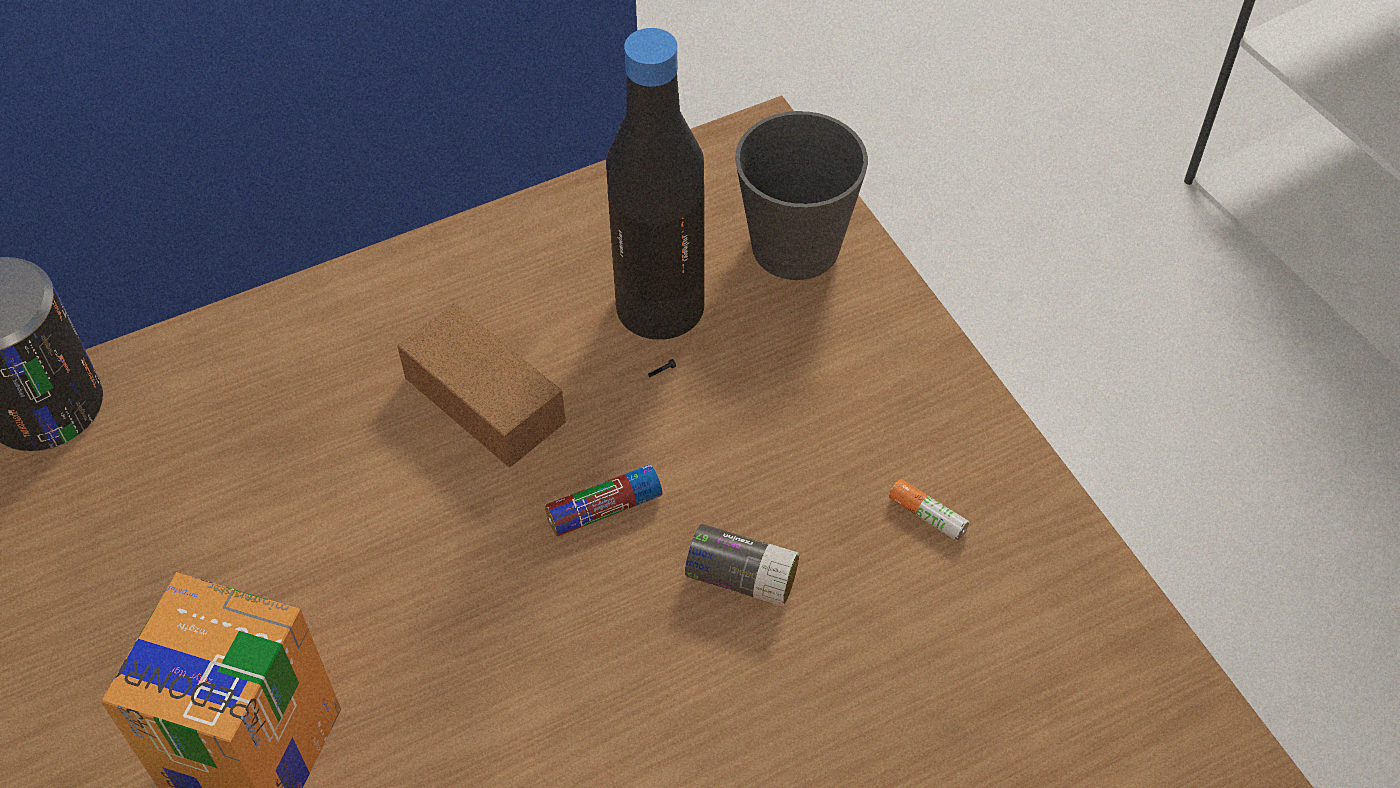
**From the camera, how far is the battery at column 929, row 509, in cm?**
101.2

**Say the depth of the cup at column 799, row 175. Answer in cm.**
114.4

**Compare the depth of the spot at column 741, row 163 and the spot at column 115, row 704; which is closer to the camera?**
spot at column 115, row 704

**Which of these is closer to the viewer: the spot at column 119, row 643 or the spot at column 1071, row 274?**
spot at column 119, row 643

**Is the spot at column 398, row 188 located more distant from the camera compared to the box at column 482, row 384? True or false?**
true

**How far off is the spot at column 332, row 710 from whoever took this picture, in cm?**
93.6

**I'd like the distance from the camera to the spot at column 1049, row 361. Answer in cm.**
192.2

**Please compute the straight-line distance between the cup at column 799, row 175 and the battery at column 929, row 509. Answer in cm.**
26.7

